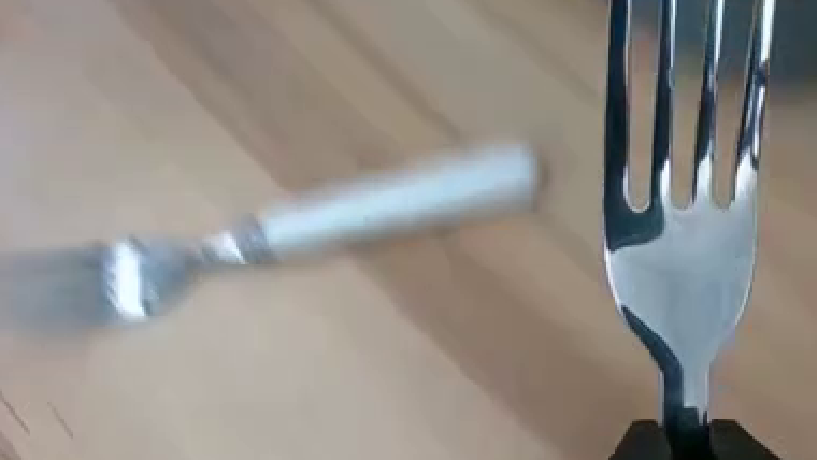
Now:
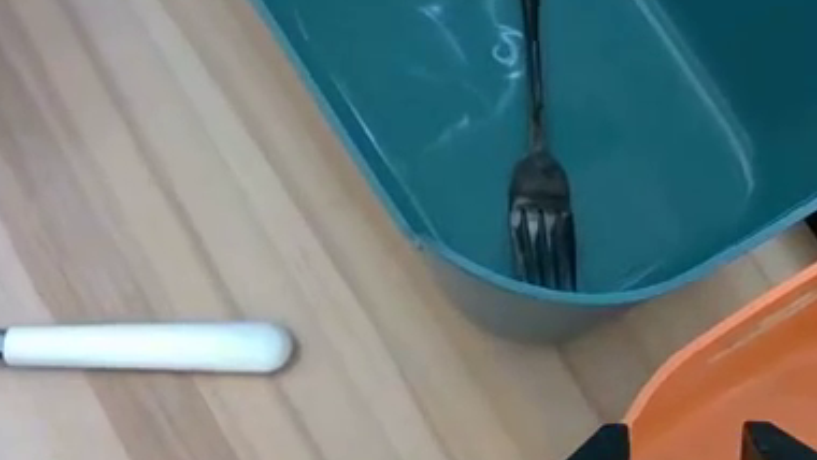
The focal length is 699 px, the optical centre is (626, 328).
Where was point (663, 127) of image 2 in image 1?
out of view
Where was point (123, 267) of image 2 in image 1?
[345, 138]
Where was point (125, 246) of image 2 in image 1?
[340, 116]
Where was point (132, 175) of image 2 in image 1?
[321, 44]
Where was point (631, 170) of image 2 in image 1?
out of view
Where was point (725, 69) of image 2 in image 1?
out of view
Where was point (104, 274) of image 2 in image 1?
[329, 150]
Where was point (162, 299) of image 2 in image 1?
[393, 159]
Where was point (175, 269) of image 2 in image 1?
[395, 125]
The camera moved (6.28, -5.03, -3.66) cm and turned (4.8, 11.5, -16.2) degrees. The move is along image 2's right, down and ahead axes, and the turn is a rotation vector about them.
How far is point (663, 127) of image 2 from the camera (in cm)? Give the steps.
Match in image 1: out of view, so can't triangulate
Depth by eye ≈ 30.7 cm
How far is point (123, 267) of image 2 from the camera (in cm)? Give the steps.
Match in image 1: (345, 138)
Lens distortion: small
Without the rotation = (345, 138) rotated by (-4.8, -11.5, 16.2) degrees = (241, 87)
Parallax in y = 87 − 267 = -180 px
Pixels from centre = 87 − 328 = -241 px
Depth = (focal length × move down − pixels from centre × move ahead) / parallax = (699 × (-5.03) − (-241) × (-3.66)) / (-180) = (-3515.97 − 882.06) / (-180) = -4398.03 / (-180) = 24.4 cm
